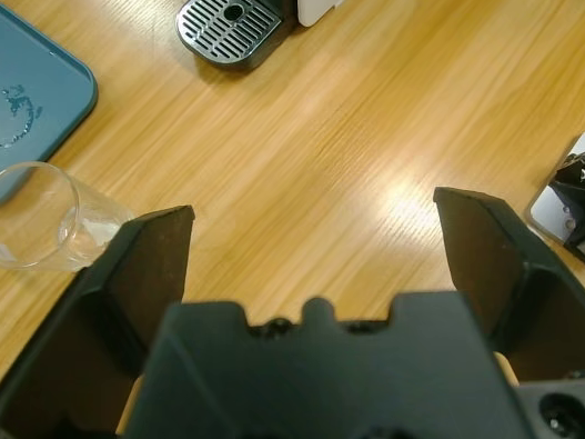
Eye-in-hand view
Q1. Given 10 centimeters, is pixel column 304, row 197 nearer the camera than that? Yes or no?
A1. No

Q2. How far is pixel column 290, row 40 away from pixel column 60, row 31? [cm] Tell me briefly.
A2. Best guess: 23.5 centimeters.

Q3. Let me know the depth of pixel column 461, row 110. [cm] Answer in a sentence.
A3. I'd estimate 31.5 centimeters.

